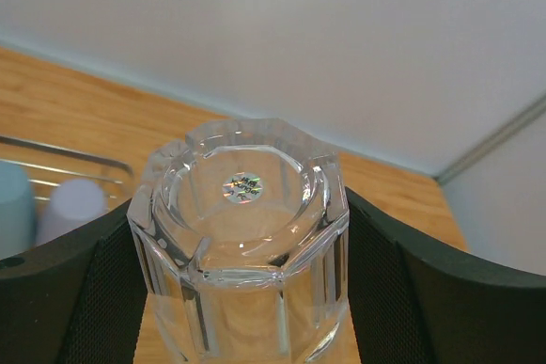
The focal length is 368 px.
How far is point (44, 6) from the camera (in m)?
0.622
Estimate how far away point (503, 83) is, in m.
0.809
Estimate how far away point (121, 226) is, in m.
0.104
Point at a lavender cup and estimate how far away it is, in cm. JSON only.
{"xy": [71, 207], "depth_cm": 37.4}
